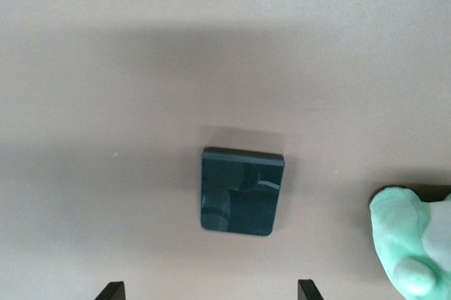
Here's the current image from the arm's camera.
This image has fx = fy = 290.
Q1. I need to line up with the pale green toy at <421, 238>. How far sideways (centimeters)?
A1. Looks like 14.7 cm right.

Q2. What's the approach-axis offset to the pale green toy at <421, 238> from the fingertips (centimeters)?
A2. 4.3 cm in the pointing direction.

